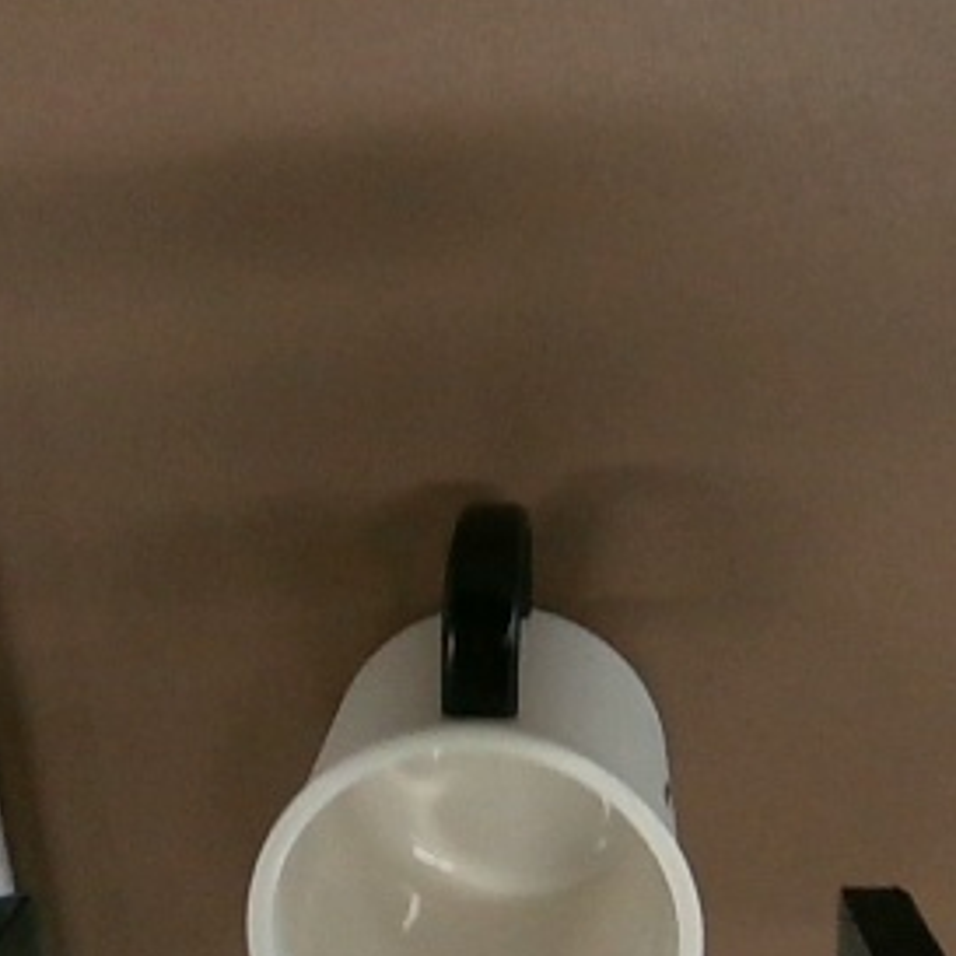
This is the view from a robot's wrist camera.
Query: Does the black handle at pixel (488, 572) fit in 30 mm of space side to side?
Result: Yes
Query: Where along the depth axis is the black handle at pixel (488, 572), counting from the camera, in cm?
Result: ~29.9 cm
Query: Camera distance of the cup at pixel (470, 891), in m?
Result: ~0.363 m
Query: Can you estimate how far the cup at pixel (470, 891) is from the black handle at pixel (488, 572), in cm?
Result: ~11.3 cm
